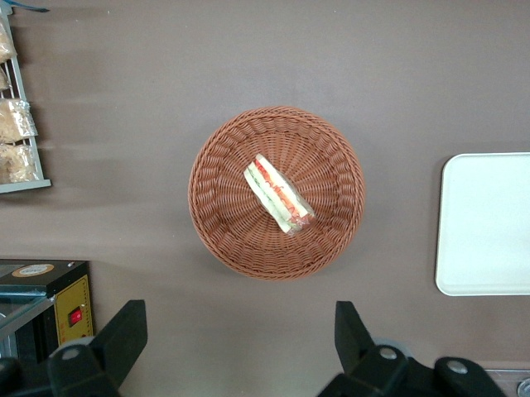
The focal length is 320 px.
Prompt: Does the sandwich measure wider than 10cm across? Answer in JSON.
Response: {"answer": false}

